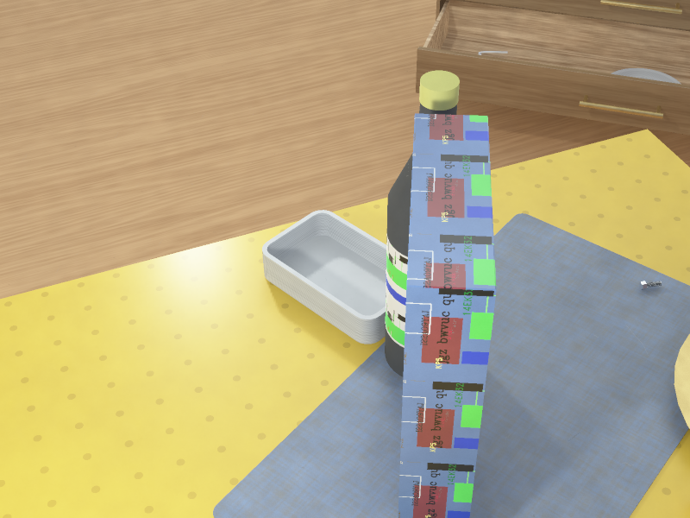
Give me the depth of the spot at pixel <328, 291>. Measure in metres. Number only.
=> 1.033
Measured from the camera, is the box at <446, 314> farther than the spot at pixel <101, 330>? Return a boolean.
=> false
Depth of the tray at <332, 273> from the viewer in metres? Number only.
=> 1.053
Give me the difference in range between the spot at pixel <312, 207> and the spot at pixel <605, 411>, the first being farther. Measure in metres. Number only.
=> 1.224
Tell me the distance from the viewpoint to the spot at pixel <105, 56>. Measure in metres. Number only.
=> 2.613
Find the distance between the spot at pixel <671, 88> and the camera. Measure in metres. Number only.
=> 2.037
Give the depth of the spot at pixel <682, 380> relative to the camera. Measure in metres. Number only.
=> 0.916
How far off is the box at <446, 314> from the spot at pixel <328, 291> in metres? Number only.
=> 0.420
